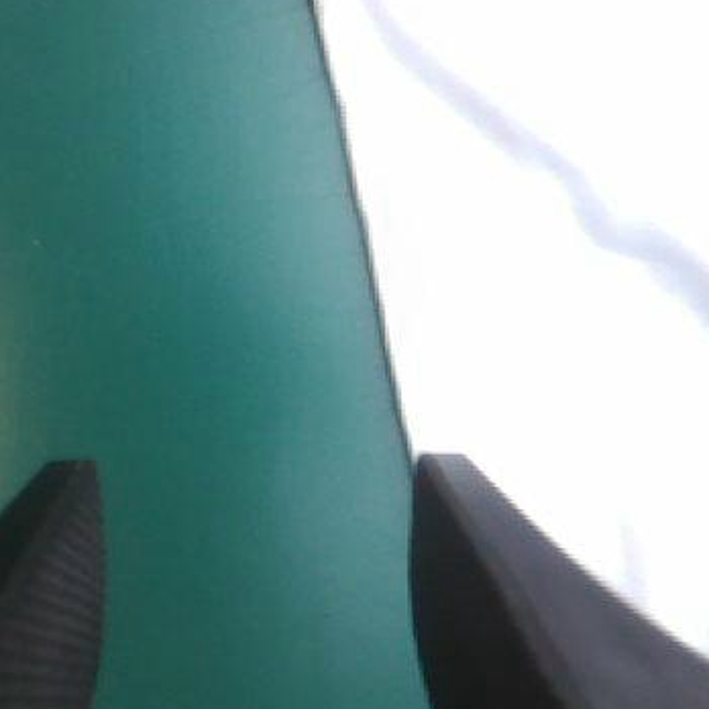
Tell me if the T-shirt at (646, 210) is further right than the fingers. Yes
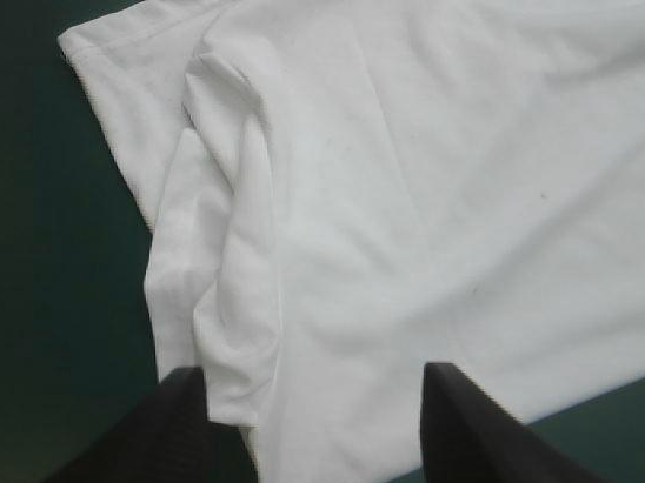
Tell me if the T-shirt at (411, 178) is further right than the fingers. Yes
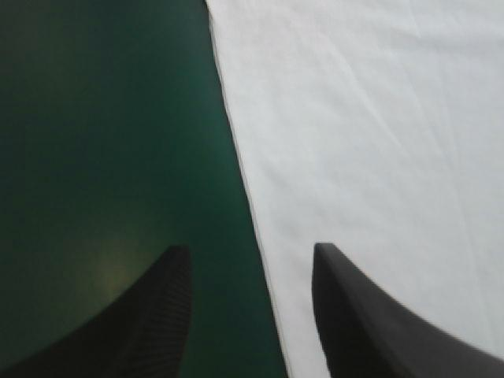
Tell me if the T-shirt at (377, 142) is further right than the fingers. Yes
